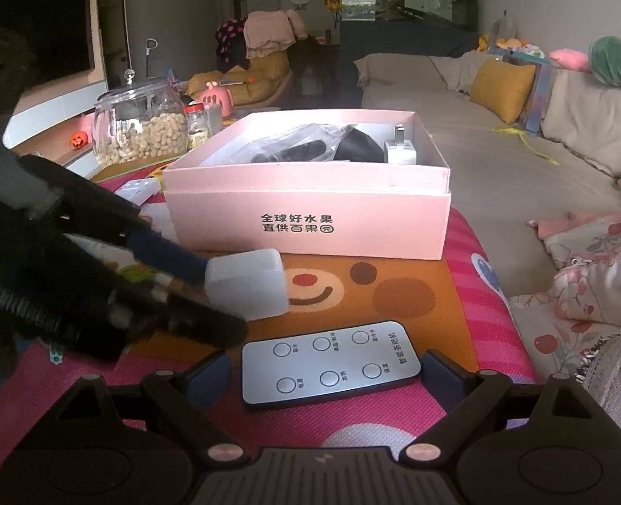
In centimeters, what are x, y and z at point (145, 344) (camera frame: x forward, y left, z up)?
(17.6, 9.8, -5.2)

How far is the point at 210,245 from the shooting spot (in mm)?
250

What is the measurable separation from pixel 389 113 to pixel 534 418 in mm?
352

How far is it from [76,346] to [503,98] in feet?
4.622

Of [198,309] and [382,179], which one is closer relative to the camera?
[198,309]

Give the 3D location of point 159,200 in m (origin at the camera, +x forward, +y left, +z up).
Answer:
(0.350, 0.170, 0.060)

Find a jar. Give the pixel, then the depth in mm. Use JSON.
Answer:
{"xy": [141, 123], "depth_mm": 733}

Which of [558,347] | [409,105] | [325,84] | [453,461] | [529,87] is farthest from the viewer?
[325,84]

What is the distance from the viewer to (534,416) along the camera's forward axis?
0.056 meters

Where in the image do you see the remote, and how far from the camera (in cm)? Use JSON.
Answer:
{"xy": [331, 365], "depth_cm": 15.2}

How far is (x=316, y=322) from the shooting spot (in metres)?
0.185

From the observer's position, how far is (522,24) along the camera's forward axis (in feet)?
4.052

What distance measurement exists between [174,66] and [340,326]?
14.028ft

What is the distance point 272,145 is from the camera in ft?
0.962

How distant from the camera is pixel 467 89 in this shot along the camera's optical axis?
1.622m

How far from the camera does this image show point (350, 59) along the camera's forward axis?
6.510 feet

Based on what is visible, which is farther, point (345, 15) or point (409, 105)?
point (345, 15)

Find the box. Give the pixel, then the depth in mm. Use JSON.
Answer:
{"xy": [306, 223], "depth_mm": 224}

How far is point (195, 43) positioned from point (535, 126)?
4231mm

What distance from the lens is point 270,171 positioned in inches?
8.25
